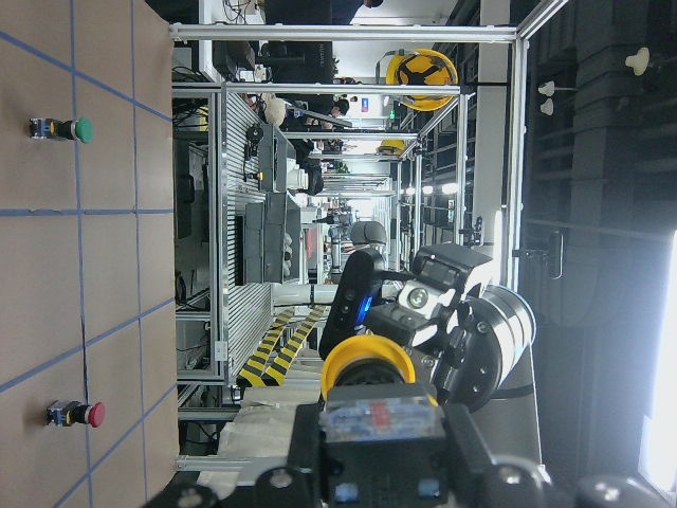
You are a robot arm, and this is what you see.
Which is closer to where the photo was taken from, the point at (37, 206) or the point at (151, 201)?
the point at (37, 206)

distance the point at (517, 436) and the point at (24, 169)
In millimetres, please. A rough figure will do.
743 mm

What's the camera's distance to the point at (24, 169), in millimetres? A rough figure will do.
722 mm

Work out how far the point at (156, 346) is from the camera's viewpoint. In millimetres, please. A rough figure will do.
1214 mm

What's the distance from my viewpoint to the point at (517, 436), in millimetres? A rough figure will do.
408 mm

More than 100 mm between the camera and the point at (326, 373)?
yes

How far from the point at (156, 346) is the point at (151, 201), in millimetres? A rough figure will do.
357 mm

